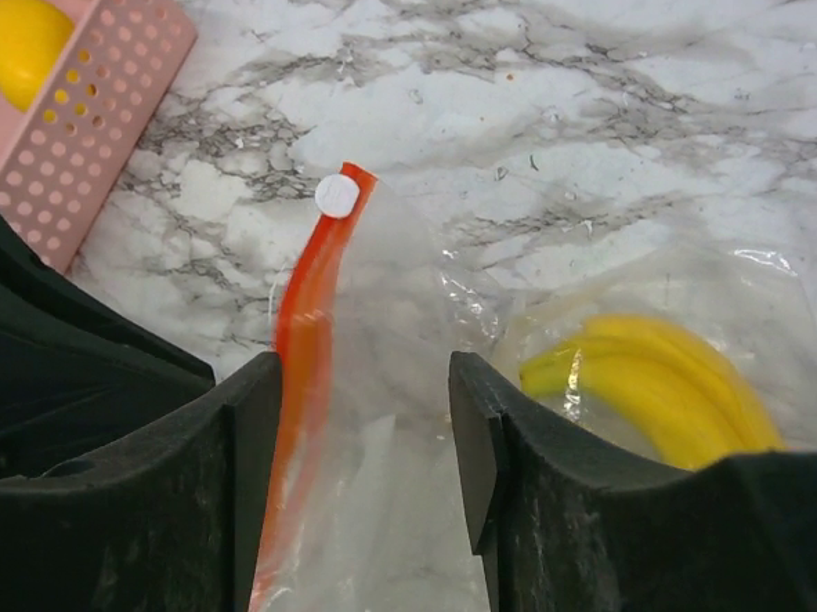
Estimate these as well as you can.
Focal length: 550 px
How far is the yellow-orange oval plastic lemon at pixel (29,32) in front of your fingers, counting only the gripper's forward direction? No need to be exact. 0.32 m
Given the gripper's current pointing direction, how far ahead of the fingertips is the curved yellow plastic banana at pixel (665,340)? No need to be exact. 0.06 m
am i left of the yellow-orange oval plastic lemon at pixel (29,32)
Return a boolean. false
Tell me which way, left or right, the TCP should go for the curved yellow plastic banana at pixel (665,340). right
